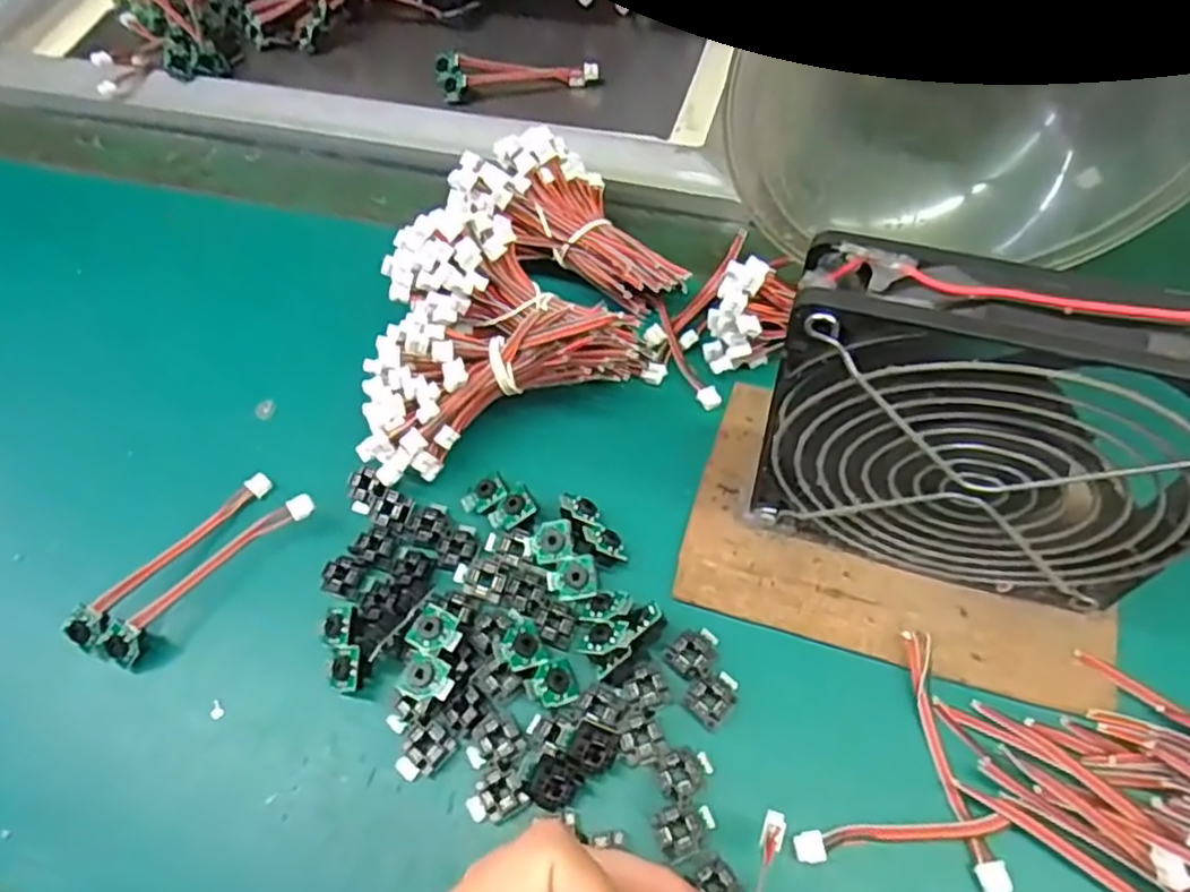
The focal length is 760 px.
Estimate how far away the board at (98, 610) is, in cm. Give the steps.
Opposite edges: (69, 640), (261, 472)
Physical size ≈ 9.7 cm
Size in pixels = √((261 - 69)² + (640 - 472)²) = 255 px
Depth = focal length · physical size / size in pixels = 760 · 9.7 / 255 = 28.9 cm
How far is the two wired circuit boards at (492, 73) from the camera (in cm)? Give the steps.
Opposite edges: (437, 84), (597, 63)
Physical size ≈ 9.3 cm
Size in pixels = √((597 - 437)² + (84 - 63)²) = 161 px
Depth = focal length · physical size / size in pixels = 760 · 9.3 / 161 = 43.9 cm
